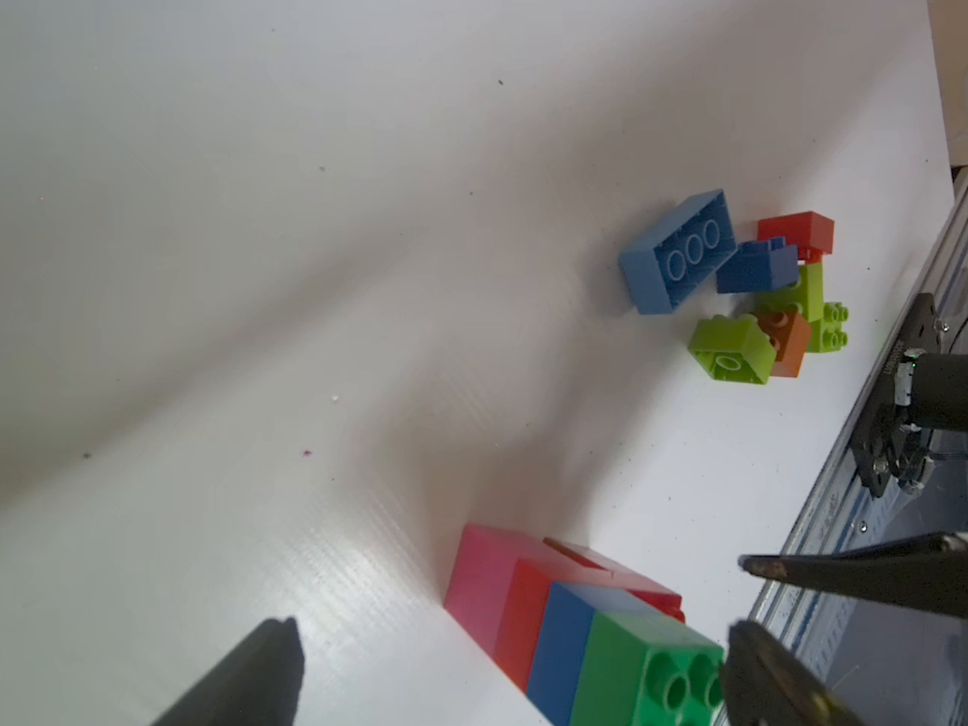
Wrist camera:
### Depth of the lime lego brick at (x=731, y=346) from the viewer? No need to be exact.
26 centimeters

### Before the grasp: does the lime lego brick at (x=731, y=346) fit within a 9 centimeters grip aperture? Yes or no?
yes

